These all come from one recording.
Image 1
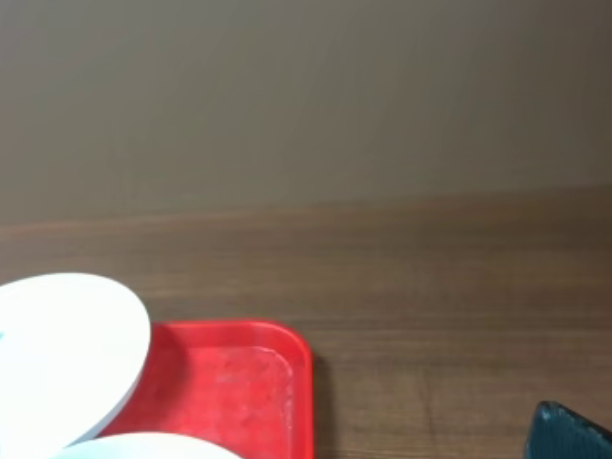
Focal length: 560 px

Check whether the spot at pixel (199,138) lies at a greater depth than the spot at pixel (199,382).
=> Yes
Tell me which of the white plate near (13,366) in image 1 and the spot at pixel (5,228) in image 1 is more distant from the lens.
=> The spot at pixel (5,228) in image 1
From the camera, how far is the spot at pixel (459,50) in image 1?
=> 54.8 cm
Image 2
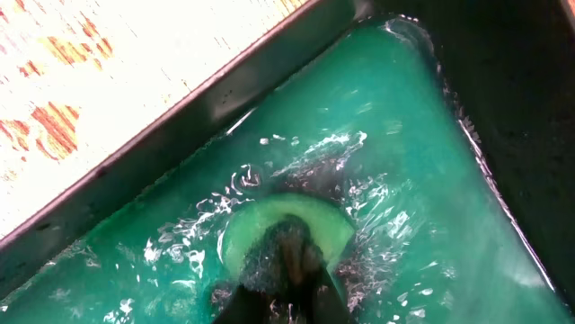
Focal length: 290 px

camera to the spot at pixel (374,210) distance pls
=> 10.3 cm
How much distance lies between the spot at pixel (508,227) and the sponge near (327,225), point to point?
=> 7.7 cm
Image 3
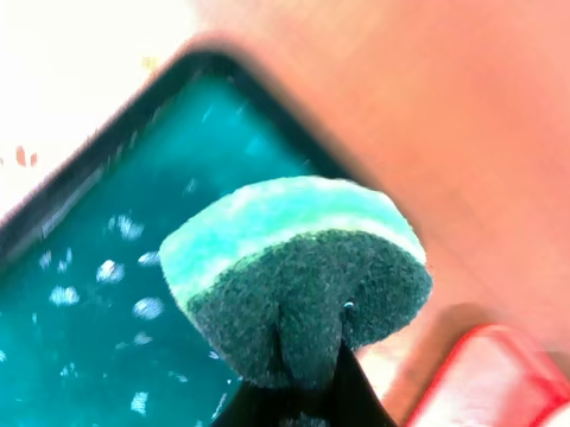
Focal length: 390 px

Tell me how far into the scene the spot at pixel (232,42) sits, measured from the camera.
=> 24.8 cm
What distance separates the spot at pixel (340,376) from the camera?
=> 6.9 cm
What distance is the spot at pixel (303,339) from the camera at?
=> 7.0 cm
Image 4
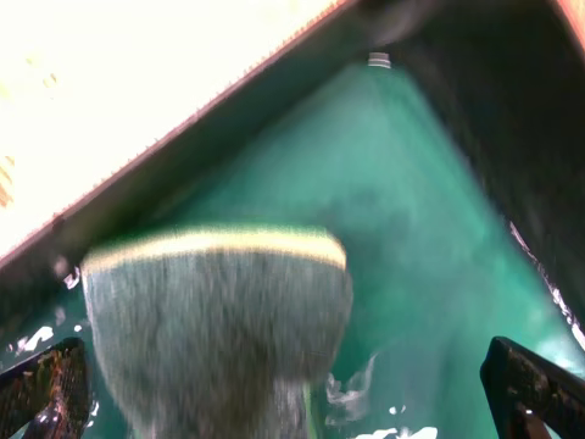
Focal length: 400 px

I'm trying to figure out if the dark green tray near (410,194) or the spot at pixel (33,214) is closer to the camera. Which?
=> The spot at pixel (33,214)
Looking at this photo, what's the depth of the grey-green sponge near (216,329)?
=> 8.2 cm
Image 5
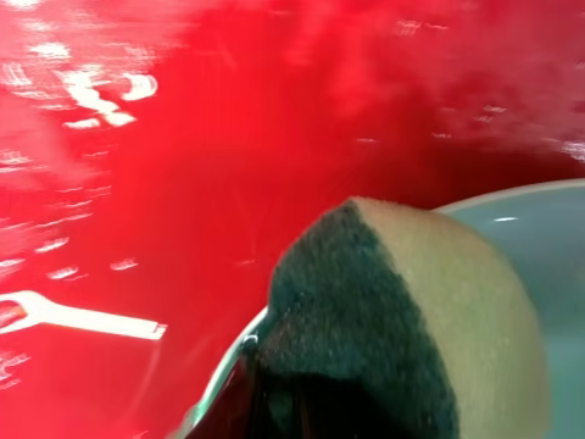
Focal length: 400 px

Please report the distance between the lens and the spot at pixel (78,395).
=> 11.7 cm
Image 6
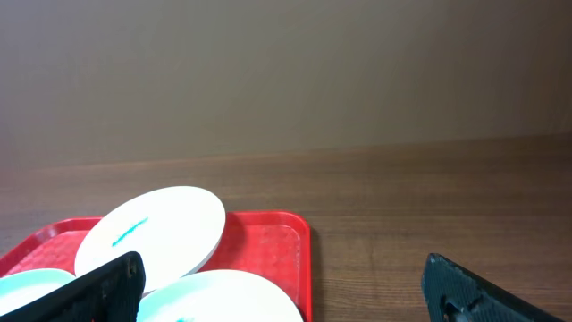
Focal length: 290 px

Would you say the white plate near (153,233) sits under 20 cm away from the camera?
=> No
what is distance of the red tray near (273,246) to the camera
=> 36.7 cm
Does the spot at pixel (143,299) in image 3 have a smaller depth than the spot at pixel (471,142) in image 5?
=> No
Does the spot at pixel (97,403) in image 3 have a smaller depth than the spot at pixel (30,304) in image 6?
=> No
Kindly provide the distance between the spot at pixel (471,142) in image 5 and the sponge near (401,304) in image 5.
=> 4.5 cm
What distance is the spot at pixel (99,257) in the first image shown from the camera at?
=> 55.0 cm
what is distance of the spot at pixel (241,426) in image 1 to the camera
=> 33.7 cm
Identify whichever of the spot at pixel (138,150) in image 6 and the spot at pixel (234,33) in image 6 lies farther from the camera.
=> The spot at pixel (138,150) in image 6
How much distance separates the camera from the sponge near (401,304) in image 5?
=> 7.3 cm
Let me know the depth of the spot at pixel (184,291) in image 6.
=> 29.8 cm
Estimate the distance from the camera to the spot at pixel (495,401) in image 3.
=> 31.6 cm
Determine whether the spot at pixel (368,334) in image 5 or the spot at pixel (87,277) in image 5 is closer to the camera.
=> The spot at pixel (368,334) in image 5
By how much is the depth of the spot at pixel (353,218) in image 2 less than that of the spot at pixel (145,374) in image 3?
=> 12.3 cm
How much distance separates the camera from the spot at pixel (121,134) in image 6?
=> 64.0 cm
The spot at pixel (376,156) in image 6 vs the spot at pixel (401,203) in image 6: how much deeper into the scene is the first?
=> 14.1 cm
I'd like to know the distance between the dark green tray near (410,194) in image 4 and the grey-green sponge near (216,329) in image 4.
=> 6.8 cm
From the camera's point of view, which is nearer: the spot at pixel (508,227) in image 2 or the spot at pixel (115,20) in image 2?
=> The spot at pixel (115,20) in image 2
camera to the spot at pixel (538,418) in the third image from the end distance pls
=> 7.7 cm
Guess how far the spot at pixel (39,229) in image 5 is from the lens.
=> 10.3 cm
